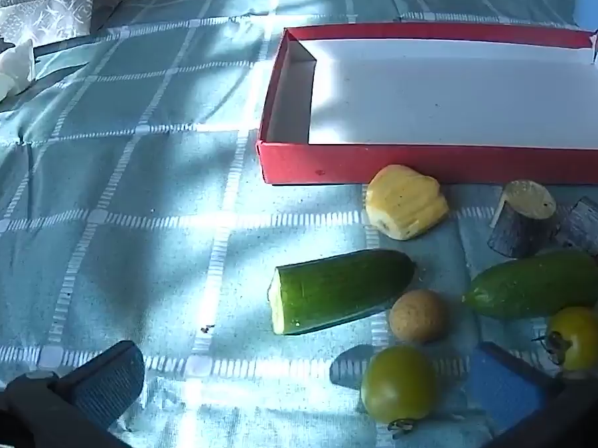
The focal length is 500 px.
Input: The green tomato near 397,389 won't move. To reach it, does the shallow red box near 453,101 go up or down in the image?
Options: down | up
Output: down
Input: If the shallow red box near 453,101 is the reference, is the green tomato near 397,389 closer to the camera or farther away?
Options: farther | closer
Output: closer
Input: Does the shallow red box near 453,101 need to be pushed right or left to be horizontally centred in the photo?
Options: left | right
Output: left
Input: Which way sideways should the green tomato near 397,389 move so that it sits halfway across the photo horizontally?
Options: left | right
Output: left
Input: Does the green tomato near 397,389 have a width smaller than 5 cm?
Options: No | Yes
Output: Yes
